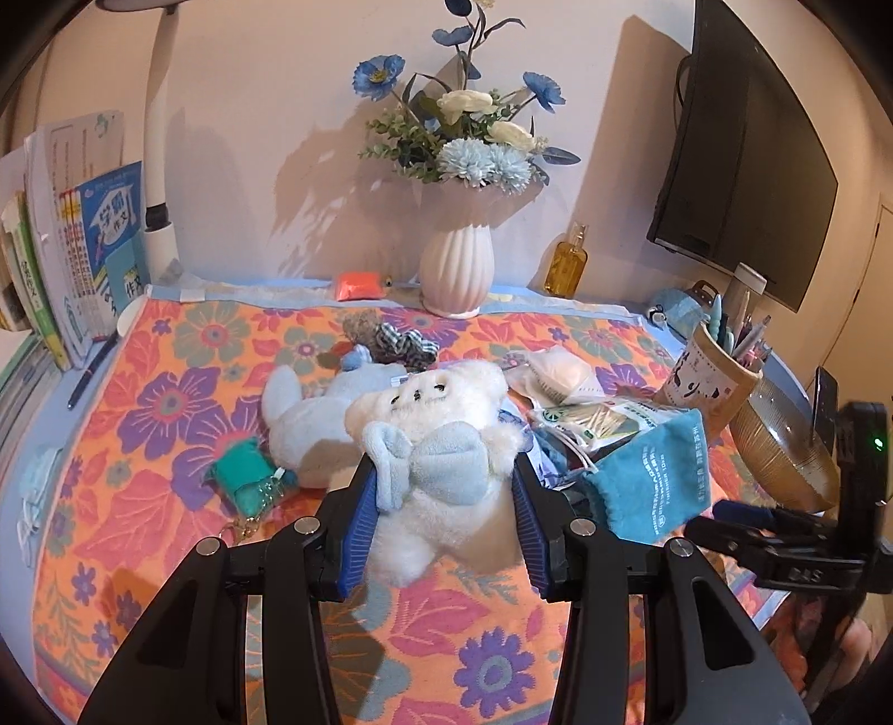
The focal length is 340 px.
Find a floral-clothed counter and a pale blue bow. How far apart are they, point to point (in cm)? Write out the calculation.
Floral-clothed counter: pixel (168, 402), depth ≈ 24.0 cm
Pale blue bow: pixel (433, 446), depth ≈ 10.6 cm
Difference in the image plane ≈ 24.8 cm
Depth difference = 24.0 − 10.6 = 13.4 cm
Total distance = √(difference in the image plane² + depth difference²) = √(24.8² + 13.4²) = 28.2 cm
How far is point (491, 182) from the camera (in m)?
0.322
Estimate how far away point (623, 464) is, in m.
0.211
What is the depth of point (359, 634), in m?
0.148
